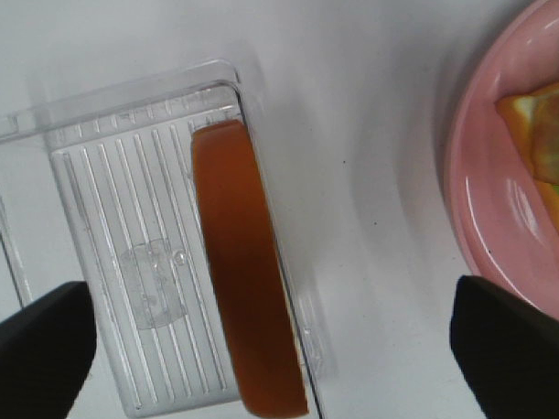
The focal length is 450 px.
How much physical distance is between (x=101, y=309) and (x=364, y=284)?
15.9cm

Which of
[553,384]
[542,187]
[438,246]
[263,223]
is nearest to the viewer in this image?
[553,384]

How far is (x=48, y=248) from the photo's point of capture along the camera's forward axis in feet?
0.898

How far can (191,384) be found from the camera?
279mm

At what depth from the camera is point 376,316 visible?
26.7 cm

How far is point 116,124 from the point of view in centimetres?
26.2

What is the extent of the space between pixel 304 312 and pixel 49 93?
197mm

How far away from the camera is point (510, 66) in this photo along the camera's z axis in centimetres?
23.7

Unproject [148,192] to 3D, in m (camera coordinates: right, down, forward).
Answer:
(-0.077, -0.010, 0.266)

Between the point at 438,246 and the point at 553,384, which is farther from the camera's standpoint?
the point at 438,246

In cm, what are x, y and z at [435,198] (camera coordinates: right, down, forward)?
(8.8, -0.6, 25.6)

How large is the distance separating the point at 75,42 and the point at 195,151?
16.8cm

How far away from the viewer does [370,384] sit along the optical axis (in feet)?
0.894

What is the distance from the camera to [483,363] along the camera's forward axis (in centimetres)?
10.9

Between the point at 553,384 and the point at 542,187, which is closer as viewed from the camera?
the point at 553,384

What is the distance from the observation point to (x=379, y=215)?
0.260m

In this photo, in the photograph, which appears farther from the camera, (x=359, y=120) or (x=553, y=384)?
(x=359, y=120)

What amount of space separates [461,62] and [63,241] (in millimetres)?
251

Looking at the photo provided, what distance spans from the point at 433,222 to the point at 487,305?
0.158 meters

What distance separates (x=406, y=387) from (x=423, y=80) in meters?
0.176

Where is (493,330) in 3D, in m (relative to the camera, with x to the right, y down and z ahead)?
(0.048, 0.027, 0.104)

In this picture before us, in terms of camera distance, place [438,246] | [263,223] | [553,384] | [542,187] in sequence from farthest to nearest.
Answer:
[438,246], [542,187], [263,223], [553,384]

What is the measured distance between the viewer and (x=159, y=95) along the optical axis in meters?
0.259
